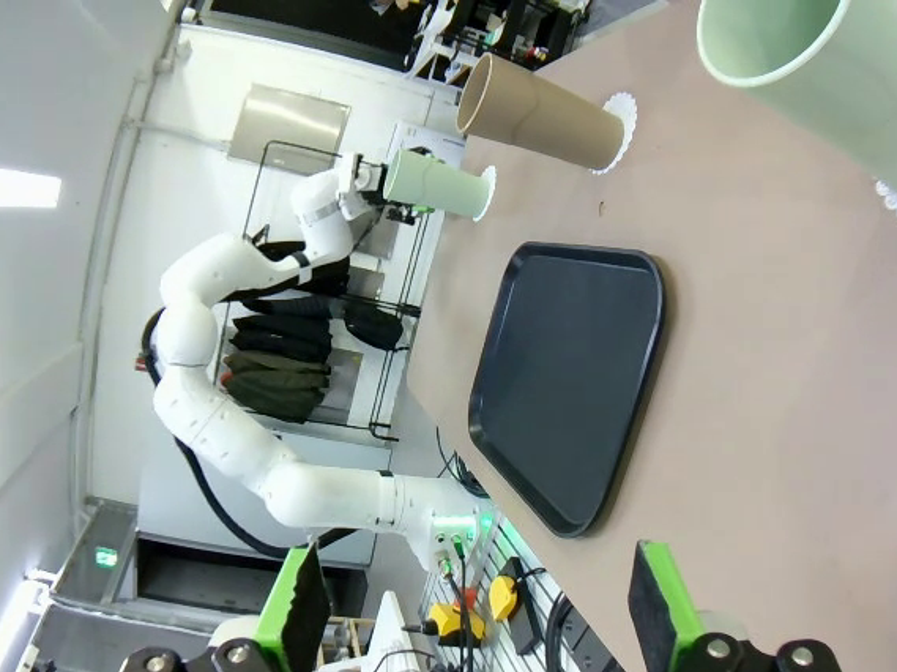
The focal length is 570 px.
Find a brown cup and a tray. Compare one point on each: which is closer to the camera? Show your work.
Brown cup: pixel (511, 106), depth ≈ 48.3 cm
Tray: pixel (563, 377), depth ≈ 57.4 cm
Comparison: 48.3 < 57.4
Closer to the camera: brown cup
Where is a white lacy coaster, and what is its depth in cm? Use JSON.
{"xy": [620, 103], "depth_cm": 54.5}
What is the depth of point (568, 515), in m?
0.523
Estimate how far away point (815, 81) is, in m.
0.149
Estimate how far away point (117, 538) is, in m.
4.138
